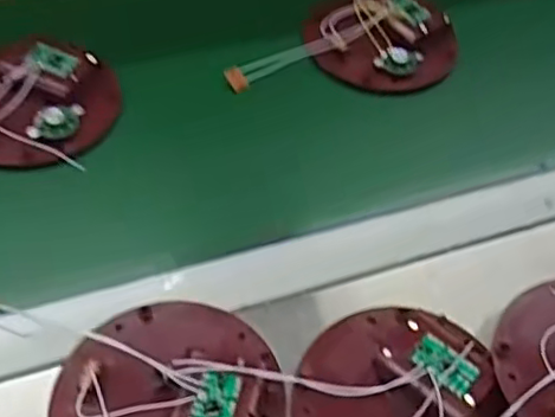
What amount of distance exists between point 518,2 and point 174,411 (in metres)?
1.037

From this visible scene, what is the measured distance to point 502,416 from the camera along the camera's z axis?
371 mm

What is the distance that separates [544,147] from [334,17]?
83.5 cm

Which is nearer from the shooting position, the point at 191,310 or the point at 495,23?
the point at 191,310

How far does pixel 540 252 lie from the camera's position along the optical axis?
628 millimetres

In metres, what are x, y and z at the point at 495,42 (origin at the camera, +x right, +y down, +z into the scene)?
(0.375, -0.286, 1.246)

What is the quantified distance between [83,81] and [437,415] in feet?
1.091

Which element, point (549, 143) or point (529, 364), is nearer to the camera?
point (529, 364)

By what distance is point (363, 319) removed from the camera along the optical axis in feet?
1.415

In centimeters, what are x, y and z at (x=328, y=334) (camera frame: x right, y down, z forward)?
(3.0, 7.4, 42.3)

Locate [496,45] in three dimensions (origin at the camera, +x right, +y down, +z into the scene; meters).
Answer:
(0.378, -0.281, 1.250)

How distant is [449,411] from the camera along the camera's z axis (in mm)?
381

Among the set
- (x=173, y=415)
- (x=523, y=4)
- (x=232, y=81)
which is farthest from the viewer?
(x=523, y=4)

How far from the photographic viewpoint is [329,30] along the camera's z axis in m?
0.585

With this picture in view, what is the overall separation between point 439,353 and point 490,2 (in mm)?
961

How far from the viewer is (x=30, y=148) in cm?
49.8

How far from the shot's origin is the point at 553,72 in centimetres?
123.3

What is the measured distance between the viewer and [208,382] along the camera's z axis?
38.1 cm

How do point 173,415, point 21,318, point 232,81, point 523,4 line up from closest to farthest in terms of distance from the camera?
1. point 173,415
2. point 21,318
3. point 232,81
4. point 523,4

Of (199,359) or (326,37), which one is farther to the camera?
(326,37)

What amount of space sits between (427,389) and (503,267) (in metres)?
0.310

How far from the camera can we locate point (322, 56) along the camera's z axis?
0.577m

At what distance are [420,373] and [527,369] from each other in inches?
2.29
